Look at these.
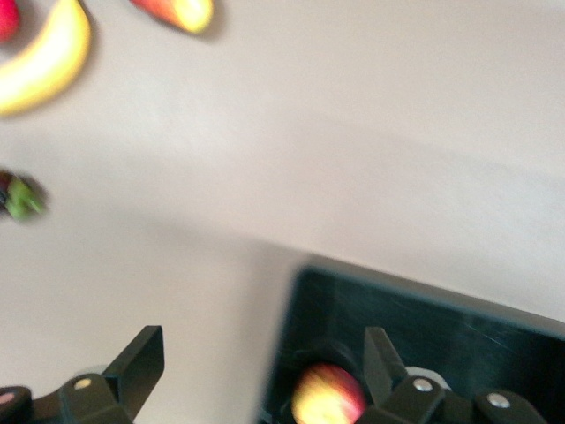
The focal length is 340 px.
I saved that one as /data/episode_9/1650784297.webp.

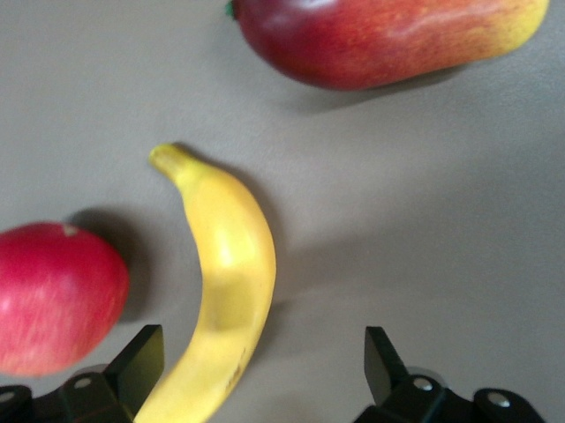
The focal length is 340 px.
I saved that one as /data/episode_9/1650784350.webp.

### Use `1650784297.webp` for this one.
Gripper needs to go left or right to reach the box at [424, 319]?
Right.

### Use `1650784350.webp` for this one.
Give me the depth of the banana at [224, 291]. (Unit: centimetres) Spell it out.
Seventeen centimetres.

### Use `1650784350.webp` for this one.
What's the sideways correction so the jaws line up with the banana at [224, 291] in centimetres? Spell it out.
Two centimetres left.

